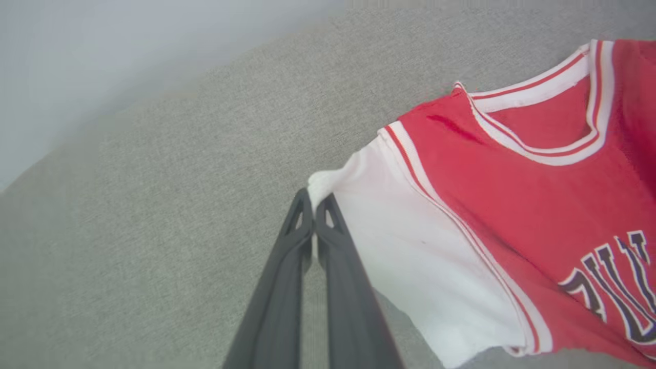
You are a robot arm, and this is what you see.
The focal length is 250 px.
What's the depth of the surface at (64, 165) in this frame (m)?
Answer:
0.258 m
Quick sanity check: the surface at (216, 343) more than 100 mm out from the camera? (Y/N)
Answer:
Y
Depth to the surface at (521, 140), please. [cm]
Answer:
20.8 cm
